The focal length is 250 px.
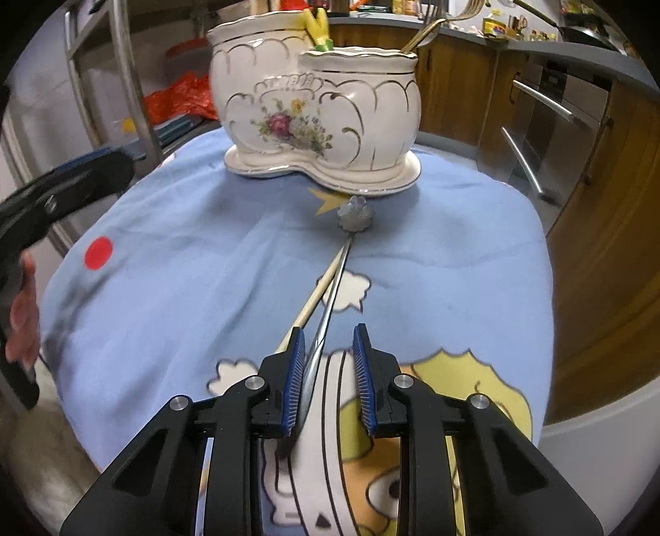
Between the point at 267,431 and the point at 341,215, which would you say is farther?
the point at 341,215

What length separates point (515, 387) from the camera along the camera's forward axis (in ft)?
0.334

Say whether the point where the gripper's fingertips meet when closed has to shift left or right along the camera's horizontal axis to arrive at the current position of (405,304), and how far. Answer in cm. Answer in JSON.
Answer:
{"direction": "right", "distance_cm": 4.2}

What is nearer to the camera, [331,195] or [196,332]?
[196,332]

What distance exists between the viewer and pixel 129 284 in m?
0.150

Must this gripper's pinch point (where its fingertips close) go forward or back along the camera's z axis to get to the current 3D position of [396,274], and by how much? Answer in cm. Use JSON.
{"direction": "forward", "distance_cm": 2.4}

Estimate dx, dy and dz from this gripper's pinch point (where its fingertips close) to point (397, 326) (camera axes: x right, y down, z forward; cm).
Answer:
(3.5, -0.7, 0.3)

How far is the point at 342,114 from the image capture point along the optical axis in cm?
13.2

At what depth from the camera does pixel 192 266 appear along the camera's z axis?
0.159 m

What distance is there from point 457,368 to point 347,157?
145 mm

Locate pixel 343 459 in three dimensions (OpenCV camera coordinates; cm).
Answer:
(0.6, 8.3, 9.1)

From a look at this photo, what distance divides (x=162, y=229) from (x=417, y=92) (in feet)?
0.749

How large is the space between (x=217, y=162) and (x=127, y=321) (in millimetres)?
194

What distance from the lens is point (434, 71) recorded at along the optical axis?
0.961m

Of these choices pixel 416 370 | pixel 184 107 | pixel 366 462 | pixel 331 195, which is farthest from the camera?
pixel 184 107

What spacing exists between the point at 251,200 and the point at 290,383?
16.4cm

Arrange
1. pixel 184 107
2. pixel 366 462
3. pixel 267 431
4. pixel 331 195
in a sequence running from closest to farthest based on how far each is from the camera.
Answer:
pixel 267 431
pixel 366 462
pixel 331 195
pixel 184 107

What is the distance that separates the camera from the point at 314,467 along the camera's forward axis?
0.292ft

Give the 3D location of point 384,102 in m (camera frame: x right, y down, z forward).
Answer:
(0.032, -0.102, 0.125)

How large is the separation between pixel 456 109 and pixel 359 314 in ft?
4.923

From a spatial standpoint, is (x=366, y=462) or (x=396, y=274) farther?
(x=396, y=274)

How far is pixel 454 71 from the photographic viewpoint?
2.983 ft

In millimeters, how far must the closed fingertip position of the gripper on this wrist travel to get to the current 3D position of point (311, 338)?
12

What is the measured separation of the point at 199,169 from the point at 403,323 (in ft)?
0.838

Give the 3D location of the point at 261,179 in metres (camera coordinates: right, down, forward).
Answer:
(-0.064, -0.085, 0.217)

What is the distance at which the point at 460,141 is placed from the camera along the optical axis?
4.018 ft

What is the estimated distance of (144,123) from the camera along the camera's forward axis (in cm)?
33.6
